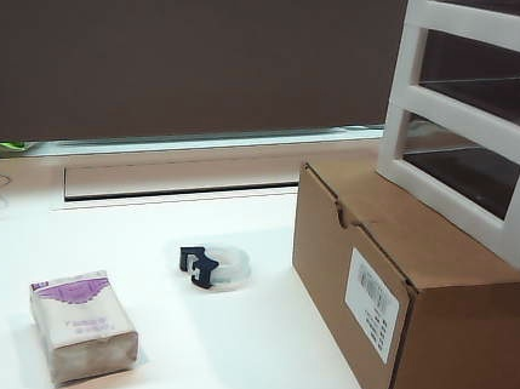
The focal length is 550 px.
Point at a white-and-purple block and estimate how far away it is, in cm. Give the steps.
Position in the image: (84, 325)
Edges: (40, 337), (127, 315)
Apparent size = √((127 − 40)² + (337 − 315)²) = 90 px
Real size ≈ 5.2 cm
Distance from the camera = focal length × real size ÷ apparent size = 550 × 5.2 ÷ 90 = 31.8 cm
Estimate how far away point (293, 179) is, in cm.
60.7
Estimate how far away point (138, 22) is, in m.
0.61
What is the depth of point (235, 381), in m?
0.33
